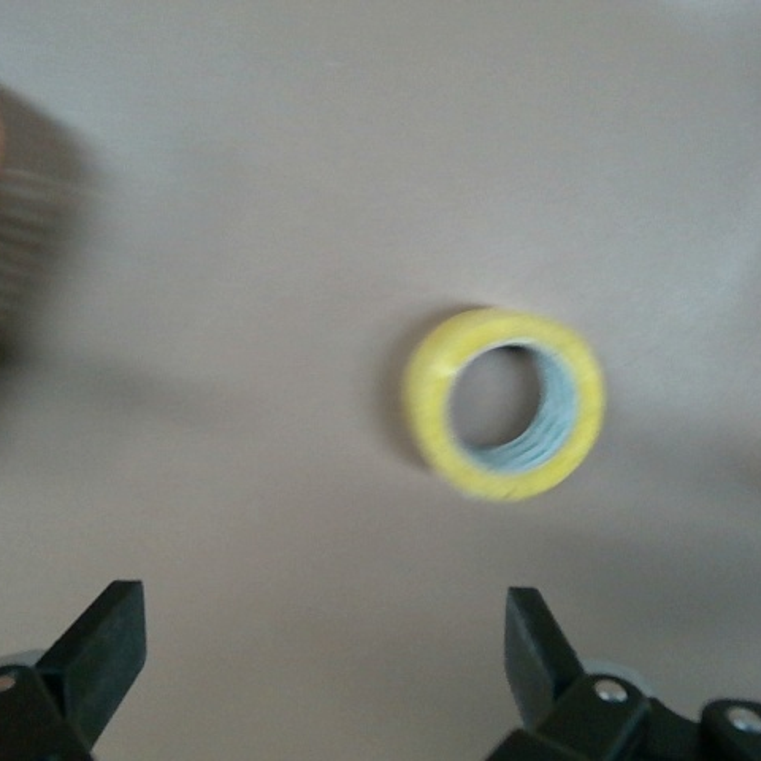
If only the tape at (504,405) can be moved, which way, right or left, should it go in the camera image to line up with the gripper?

left

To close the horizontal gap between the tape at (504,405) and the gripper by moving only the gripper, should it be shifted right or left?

right

